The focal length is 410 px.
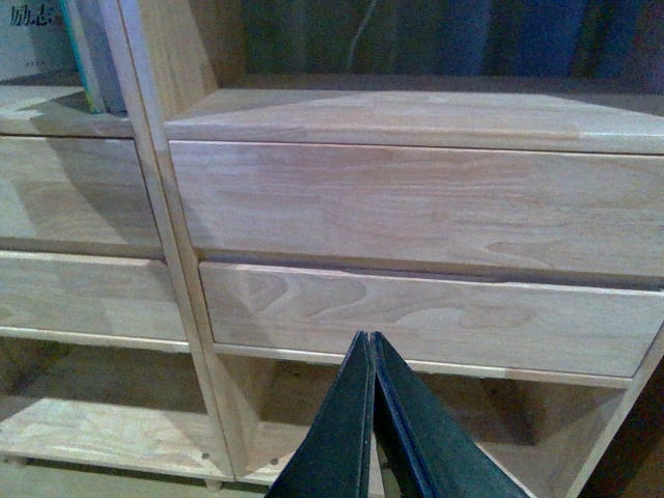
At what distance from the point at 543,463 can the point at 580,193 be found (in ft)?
1.903

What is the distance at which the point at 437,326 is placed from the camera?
509 mm

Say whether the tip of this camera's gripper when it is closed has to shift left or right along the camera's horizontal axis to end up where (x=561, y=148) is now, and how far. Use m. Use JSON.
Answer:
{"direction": "right", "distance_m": 0.205}

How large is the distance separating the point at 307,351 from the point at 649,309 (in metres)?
0.410

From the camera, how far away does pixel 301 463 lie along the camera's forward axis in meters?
0.061

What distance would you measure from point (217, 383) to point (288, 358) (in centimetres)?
12.7

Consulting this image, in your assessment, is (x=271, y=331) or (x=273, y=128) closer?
(x=273, y=128)

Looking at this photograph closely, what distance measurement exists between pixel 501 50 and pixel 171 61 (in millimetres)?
535

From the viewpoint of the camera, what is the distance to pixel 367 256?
1.530ft

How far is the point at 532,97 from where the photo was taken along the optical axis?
0.489 meters

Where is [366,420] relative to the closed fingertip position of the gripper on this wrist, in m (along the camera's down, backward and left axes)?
(0.006, 0.030, 0.002)

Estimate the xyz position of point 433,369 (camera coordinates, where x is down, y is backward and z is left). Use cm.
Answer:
(15.4, -54.6, -13.4)

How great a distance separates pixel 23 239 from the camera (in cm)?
52.6

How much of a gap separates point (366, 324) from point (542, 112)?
308mm

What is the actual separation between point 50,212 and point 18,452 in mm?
569

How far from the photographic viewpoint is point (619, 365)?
0.509m

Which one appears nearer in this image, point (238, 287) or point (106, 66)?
point (106, 66)

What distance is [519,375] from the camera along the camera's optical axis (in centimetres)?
53.3

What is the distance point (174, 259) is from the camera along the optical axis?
49.8 centimetres

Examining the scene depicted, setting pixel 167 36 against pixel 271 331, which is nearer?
pixel 167 36

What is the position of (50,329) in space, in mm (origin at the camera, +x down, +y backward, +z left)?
(110, -596, 411)

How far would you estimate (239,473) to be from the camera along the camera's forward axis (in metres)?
0.730

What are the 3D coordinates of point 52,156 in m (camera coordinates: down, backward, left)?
(-0.108, -0.452, 0.309)

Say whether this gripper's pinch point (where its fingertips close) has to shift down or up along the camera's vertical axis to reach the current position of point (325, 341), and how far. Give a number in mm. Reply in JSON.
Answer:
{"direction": "down", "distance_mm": 94}

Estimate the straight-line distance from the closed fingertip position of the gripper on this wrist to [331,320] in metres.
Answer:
0.429
